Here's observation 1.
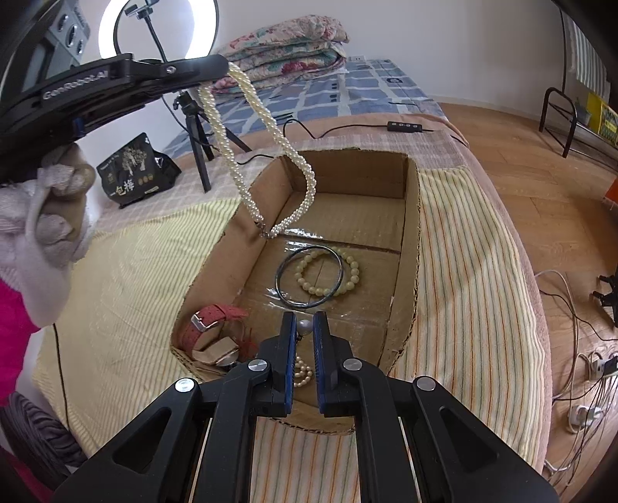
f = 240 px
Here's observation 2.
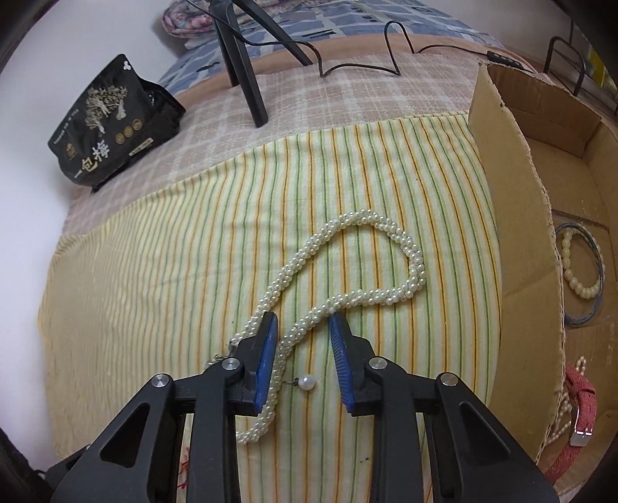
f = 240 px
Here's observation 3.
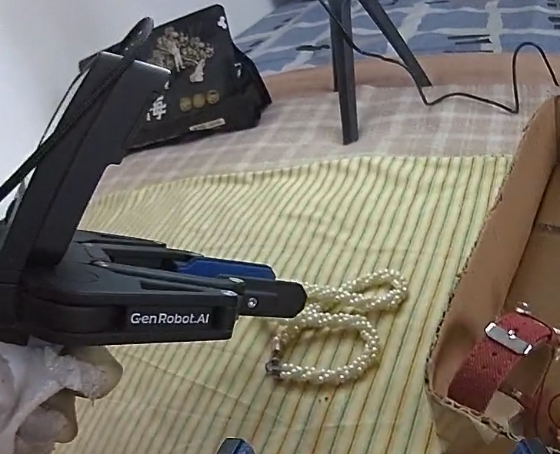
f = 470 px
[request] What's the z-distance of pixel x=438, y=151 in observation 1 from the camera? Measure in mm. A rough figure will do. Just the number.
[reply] 316
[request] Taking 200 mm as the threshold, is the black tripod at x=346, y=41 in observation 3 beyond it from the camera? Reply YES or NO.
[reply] YES
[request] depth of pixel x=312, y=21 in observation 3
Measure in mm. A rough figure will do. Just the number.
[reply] 964
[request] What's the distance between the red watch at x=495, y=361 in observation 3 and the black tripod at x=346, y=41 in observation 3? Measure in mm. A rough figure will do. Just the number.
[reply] 366
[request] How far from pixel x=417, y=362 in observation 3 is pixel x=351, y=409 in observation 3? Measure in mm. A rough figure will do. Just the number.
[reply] 43
